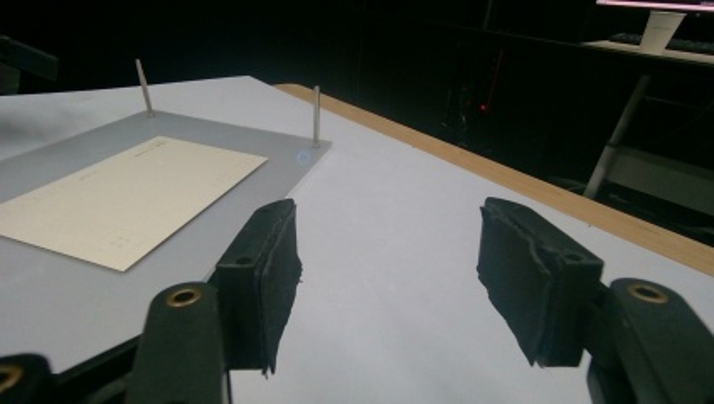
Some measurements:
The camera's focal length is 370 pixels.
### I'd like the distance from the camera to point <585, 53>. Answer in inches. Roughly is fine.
about 35 in

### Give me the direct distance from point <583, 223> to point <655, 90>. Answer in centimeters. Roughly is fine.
about 145 cm

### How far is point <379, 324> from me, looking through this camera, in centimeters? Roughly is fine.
about 21 cm

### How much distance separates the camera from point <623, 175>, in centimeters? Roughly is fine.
about 144 cm

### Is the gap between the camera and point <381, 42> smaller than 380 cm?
yes

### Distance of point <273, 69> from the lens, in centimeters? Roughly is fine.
about 126 cm

